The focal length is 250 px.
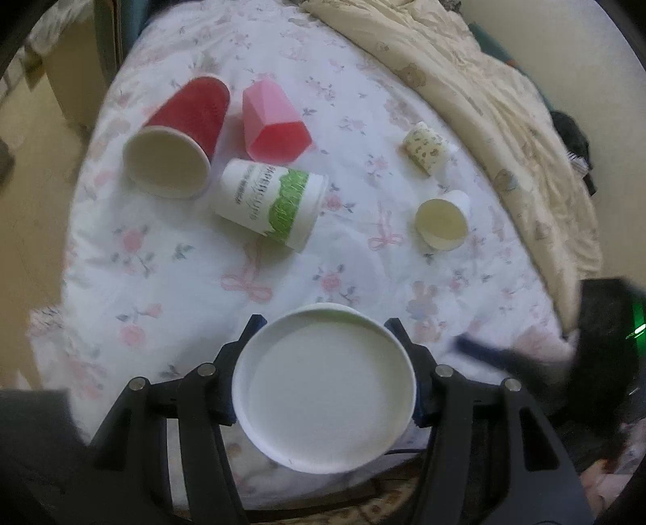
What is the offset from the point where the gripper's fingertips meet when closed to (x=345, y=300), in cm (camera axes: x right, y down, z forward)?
(2.1, 0.6, 11.4)

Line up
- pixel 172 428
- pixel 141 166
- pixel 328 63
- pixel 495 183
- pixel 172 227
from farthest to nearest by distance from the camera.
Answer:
pixel 495 183 → pixel 328 63 → pixel 172 227 → pixel 141 166 → pixel 172 428

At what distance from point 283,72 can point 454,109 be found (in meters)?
0.33

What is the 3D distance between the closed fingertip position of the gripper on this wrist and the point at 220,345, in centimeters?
10.6

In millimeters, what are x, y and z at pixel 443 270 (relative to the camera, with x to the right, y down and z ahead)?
(158, 15, 307)

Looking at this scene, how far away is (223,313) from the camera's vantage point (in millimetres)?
191

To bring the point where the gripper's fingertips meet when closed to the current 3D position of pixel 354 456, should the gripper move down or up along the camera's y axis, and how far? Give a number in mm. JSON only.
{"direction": "down", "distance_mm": 25}

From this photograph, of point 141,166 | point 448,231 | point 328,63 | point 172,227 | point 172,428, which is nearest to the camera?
point 172,428

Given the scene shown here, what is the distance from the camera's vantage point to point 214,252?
202mm

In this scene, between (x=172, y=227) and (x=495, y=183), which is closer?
(x=172, y=227)

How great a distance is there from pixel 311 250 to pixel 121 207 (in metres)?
0.20

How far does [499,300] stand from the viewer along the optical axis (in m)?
0.33

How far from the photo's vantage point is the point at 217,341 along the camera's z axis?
0.18m

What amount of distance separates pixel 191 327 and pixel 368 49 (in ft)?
1.96

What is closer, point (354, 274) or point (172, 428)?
point (172, 428)

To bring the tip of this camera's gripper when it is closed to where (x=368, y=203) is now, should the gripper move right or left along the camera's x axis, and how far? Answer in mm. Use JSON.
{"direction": "right", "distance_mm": 52}

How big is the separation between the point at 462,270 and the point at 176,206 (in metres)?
0.37

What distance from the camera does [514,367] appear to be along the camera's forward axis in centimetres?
13.9

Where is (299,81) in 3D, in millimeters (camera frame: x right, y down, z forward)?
(-38, -269, 307)

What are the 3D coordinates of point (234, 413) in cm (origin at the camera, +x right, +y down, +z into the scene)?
(-2.9, 5.0, 6.5)

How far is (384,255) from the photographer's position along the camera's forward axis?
277 mm

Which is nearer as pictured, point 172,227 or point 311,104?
point 172,227

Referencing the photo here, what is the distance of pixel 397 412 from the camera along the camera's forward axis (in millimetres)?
65

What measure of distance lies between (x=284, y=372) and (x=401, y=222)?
26.6 cm

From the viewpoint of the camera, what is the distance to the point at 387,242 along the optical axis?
28.3 centimetres

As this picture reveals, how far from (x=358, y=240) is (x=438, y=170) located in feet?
0.61

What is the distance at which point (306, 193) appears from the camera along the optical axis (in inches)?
7.15
